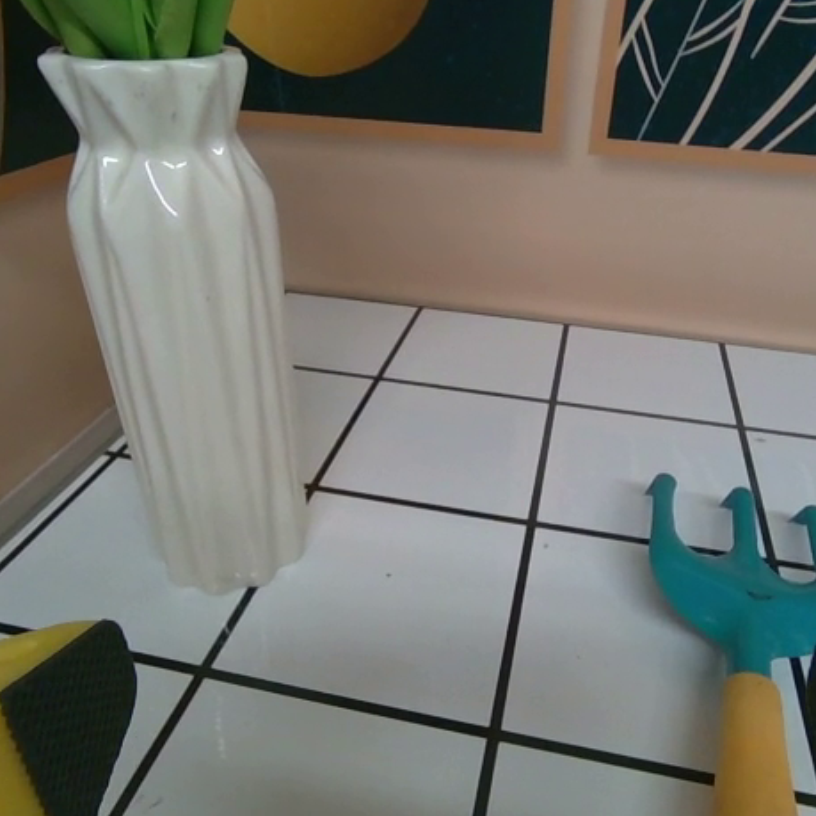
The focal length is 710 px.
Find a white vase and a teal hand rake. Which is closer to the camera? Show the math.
White vase: at (182, 306), depth ≈ 20.0 cm
Teal hand rake: at (745, 592), depth ≈ 24.1 cm
Compare the depths: 20.0 < 24.1
Answer: white vase
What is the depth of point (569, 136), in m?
0.45
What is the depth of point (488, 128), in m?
0.45
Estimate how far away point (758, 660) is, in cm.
22.1
